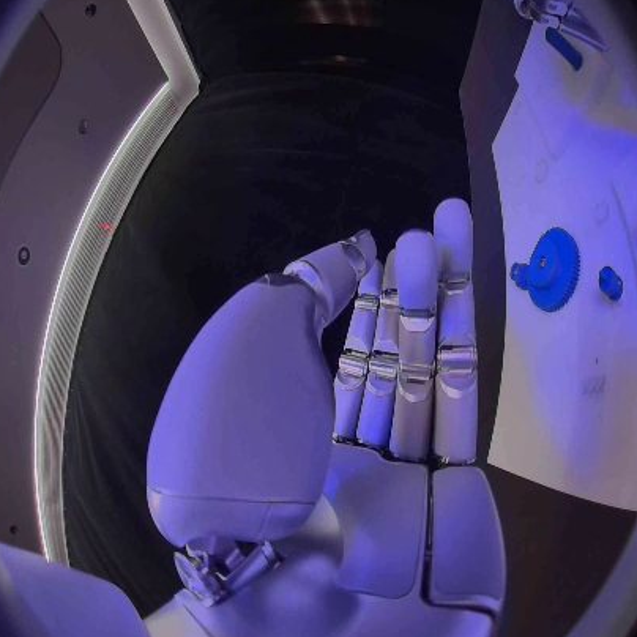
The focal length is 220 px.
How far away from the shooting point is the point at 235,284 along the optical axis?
0.69m

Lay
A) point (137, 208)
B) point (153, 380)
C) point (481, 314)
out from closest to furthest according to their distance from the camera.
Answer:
point (481, 314), point (153, 380), point (137, 208)

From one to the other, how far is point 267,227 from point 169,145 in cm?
104.0

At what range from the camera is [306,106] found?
32.11 inches

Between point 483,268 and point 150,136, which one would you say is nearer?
point 483,268

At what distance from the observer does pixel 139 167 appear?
0.93 m

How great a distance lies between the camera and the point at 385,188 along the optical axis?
2.171 ft

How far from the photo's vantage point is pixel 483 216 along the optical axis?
303 mm

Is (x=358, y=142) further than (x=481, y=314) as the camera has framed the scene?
Yes

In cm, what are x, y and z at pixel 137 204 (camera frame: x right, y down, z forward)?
(-107.8, -54.9, 93.0)

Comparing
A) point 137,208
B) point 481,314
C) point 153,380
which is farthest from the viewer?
point 137,208

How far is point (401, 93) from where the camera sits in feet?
2.39

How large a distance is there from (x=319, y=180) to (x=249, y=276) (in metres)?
0.37

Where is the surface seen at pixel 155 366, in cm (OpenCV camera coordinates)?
(-64.7, 15.5, 69.2)

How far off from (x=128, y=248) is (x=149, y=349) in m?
0.55

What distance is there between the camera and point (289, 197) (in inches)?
28.49

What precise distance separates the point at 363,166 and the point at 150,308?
3.205 feet

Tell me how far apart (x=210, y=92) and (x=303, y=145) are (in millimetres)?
1037

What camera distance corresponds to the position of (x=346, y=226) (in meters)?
0.66

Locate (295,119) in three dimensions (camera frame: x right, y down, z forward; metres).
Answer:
(-0.101, -0.730, 0.810)

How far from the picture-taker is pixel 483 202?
12.08 inches

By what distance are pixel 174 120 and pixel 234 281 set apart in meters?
1.26

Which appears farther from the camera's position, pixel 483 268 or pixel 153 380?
pixel 153 380
